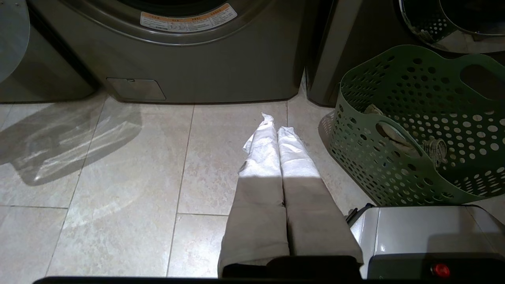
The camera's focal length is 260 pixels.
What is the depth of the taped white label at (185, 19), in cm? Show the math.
Real span ≈ 23.2 cm
Edge pixels: (141, 24), (236, 14)
Span in the image = √((236 − 141)² + (24 − 14)²) = 96 px
Distance from the camera = focal length × real span / span in the image = 260 × 23.2 / 96 = 62.8 cm
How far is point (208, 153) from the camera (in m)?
0.84
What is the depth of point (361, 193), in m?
0.78
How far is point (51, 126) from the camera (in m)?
0.88
